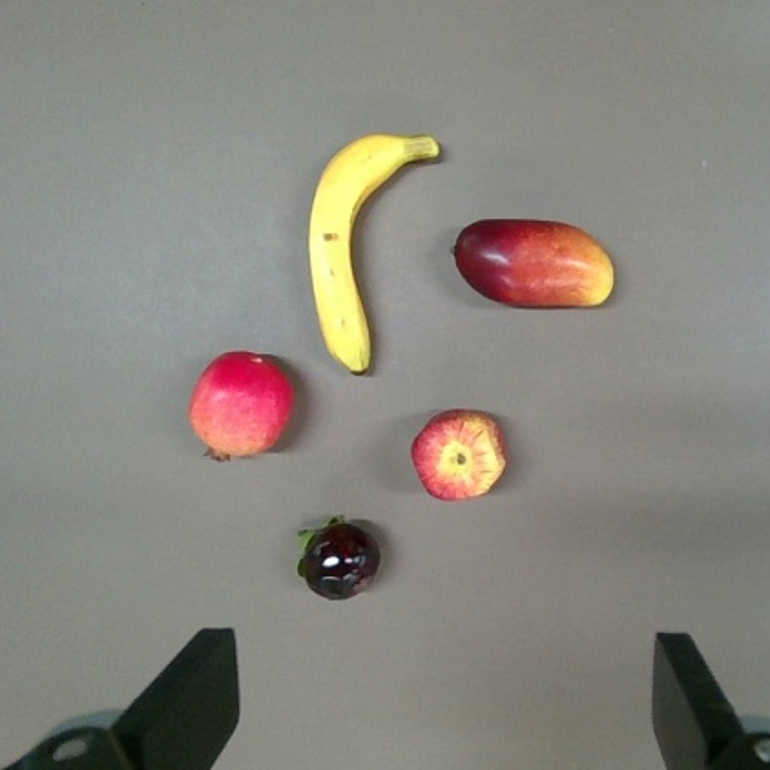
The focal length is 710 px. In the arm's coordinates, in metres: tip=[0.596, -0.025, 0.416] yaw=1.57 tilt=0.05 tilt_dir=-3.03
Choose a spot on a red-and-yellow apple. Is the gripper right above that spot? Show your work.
Red-and-yellow apple: pixel (457, 449)
Where the gripper would land: (479, 465)
Gap right in the picture ≈ -0.016 m
Gap up in the picture ≈ 0.012 m
Picture right, in the arm's axes = (cos(yaw), sin(yaw)) = (cos(1.57), sin(1.57)) = (0.001, 1.000)
Picture up, in the arm's axes = (-sin(yaw), cos(yaw)) = (-1.000, 0.001)
Move = gap right × picture right + gap up × picture up = -0.016 × (0.001, 1.000) + 0.012 × (-1.000, 0.001) = (-0.012, -0.016) m
Goal = tip + move = (0.596, -0.025) + (-0.012, -0.016) = (0.584, -0.041) m
Distance to move = √((-0.012)² + (-0.016)²) = 0.02000 m
Lined up (within 0.02 m)? 0.02000 ≥ 0.02, so no
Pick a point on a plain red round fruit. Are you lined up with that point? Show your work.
Plain red round fruit: pixel (241, 395)
Where the gripper would land: (479, 465)
Gap right in the picture ≈ -0.174 m
Gap up in the picture ≈ 0.055 m
Picture right, in the arm's axes = (cos(yaw), sin(yaw)) = (cos(1.57), sin(1.57)) = (0.001, 1.000)
Picture up, in the arm's axes = (-sin(yaw), cos(yaw)) = (-1.000, 0.001)
Move = gap right × picture right + gap up × picture up = -0.174 × (0.001, 1.000) + 0.055 × (-1.000, 0.001) = (-0.055, -0.174) m
Goal = tip + move = (0.596, -0.025) + (-0.055, -0.174) = (0.541, -0.199) m
Distance to move = √((-0.055)² + (-0.174)²) = 0.182 m
Lined up (within 0.02 m)? 0.182 ≥ 0.02, so no
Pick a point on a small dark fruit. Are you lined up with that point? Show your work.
Small dark fruit: pixel (340, 553)
Where the gripper would land: (479, 465)
Gap right in the picture ≈ -0.110 m
Gap up in the picture ≈ -0.070 m
Picture right, in the arm's axes = (cos(yaw), sin(yaw)) = (cos(1.57), sin(1.57)) = (0.001, 1.000)
Picture up, in the arm's axes = (-sin(yaw), cos(yaw)) = (-1.000, 0.001)
Move = gap right × picture right + gap up × picture up = -0.110 × (0.001, 1.000) + (-0.070) × (-1.000, 0.001) = (0.070, -0.110) m
Goal = tip + move = (0.596, -0.025) + (0.070, -0.110) = (0.666, -0.135) m
Distance to move = √(0.070² + (-0.110)²) = 0.130 m
Lined up (within 0.02 m)? 0.130 ≥ 0.02, so no
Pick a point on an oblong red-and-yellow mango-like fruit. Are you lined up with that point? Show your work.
Oblong red-and-yellow mango-like fruit: pixel (533, 265)
Where the gripper would land: (479, 465)
Gap right in the picture ≈ 0.042 m
Gap up in the picture ≈ 0.147 m
Picture right, in the arm's axes = (cos(yaw), sin(yaw)) = (cos(1.57), sin(1.57)) = (0.001, 1.000)
Picture up, in the arm's axes = (-sin(yaw), cos(yaw)) = (-1.000, 0.001)
Move = gap right × picture right + gap up × picture up = 0.042 × (0.001, 1.000) + 0.147 × (-1.000, 0.001) = (-0.147, 0.042) m
Goal = tip + move = (0.596, -0.025) + (-0.147, 0.042) = (0.449, 0.017) m
Distance to move = √((-0.147)² + 0.042²) = 0.153 m
Lined up (within 0.02 m)? 0.153 ≥ 0.02, so no
